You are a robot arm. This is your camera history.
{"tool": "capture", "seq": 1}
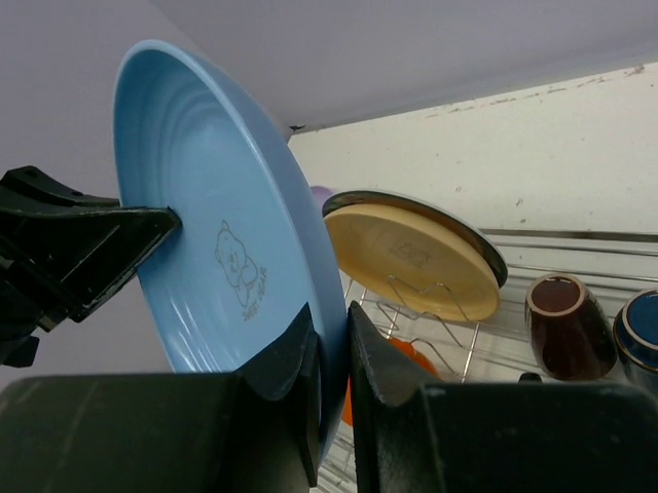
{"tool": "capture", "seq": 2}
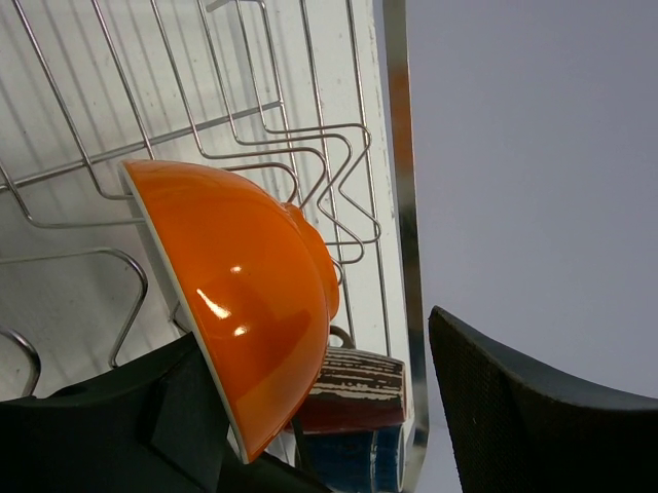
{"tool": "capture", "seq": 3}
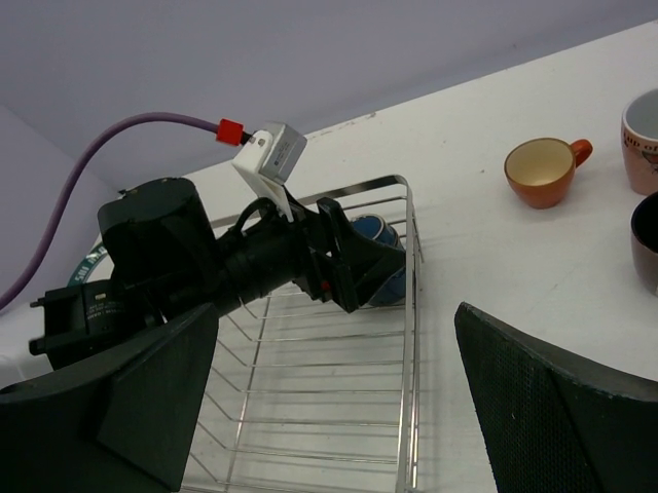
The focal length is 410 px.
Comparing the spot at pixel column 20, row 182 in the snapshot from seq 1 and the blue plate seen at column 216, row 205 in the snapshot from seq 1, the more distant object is the spot at pixel column 20, row 182 in the snapshot from seq 1.
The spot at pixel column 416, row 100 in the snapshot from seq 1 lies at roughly 703 mm from the camera.
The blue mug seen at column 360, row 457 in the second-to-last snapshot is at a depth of 304 mm.
